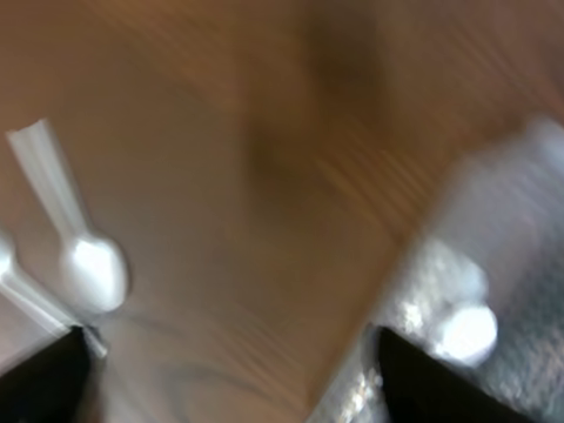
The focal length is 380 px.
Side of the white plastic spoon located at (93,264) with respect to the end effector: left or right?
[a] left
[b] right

[a] left

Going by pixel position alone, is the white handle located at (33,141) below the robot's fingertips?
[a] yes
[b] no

[b] no

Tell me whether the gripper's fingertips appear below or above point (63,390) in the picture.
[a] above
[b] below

[a] above

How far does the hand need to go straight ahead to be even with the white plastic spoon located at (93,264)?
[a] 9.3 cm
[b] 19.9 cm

[b] 19.9 cm

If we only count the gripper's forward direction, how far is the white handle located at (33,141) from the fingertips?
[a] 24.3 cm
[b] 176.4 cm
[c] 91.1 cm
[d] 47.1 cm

[a] 24.3 cm

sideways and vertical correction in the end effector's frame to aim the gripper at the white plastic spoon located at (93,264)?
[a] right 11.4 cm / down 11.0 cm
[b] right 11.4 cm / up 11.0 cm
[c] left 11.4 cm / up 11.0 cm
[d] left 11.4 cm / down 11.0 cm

[d] left 11.4 cm / down 11.0 cm

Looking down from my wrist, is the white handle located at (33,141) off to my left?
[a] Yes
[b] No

[a] Yes

